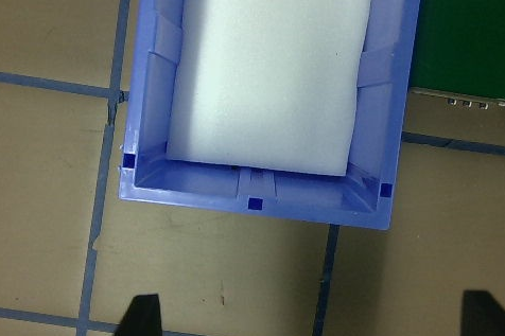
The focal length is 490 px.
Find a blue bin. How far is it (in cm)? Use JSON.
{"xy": [357, 198], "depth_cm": 39.9}
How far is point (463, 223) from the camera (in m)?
0.498
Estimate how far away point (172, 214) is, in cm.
49.0
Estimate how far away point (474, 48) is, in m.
0.419
